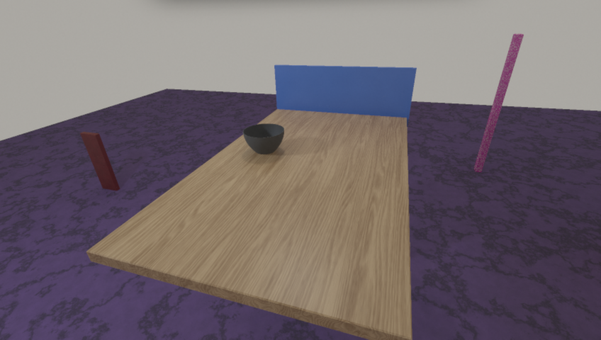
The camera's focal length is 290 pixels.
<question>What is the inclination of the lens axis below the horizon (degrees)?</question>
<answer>28</answer>
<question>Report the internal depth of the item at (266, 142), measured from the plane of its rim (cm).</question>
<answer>7</answer>
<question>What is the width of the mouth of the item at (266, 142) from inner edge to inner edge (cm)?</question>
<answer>14</answer>
